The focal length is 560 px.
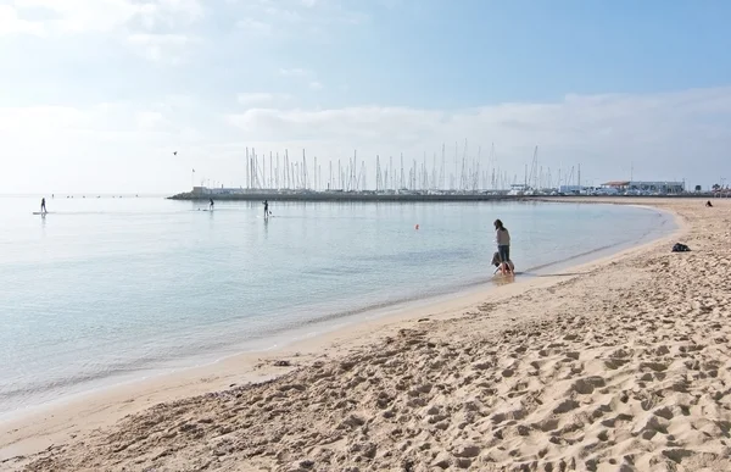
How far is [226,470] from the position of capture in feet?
15.8

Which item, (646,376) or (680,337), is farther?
(680,337)

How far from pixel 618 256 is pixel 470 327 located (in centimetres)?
1655

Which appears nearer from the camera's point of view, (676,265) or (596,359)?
(596,359)

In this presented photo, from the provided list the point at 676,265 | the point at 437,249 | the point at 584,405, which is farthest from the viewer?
the point at 437,249

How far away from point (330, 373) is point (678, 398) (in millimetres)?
4181

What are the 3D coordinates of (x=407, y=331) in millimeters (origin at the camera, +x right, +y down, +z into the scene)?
(775, 1753, 10414)

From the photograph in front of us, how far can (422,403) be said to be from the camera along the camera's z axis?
19.7 ft

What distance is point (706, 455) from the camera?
4.14m

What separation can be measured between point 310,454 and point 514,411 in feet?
6.39

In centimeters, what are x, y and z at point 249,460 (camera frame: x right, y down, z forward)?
(-102, 197, 496)

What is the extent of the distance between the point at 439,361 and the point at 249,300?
937 cm

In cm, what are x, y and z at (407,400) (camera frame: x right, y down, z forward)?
(45, 177, 608)

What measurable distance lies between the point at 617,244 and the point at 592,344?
26.9 m

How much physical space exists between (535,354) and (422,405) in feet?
6.91

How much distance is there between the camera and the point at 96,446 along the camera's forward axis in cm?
578

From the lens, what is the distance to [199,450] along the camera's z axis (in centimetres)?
527

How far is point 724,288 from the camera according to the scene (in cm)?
1174

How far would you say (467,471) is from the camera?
438 centimetres

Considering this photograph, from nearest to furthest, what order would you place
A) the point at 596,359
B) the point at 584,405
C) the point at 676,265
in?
the point at 584,405 < the point at 596,359 < the point at 676,265

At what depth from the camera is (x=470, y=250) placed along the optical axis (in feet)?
97.6

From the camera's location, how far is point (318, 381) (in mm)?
7375

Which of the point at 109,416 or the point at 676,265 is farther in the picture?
the point at 676,265
